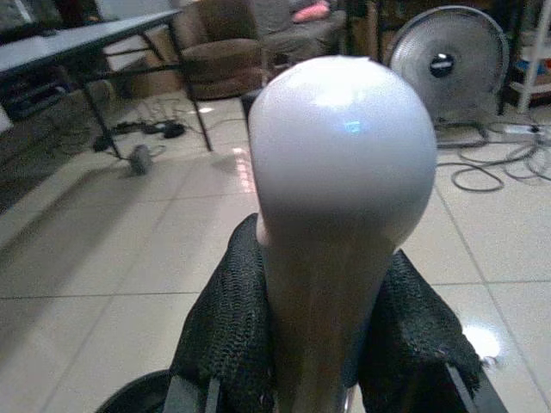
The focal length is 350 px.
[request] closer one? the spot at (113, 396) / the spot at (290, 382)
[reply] The spot at (290, 382), it seems.
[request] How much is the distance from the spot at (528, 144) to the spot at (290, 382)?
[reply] Somewhere around 58.8 in.
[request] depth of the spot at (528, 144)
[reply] Its depth is about 48.8 in.
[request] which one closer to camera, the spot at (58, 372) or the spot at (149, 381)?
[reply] The spot at (149, 381) is nearer the lens.
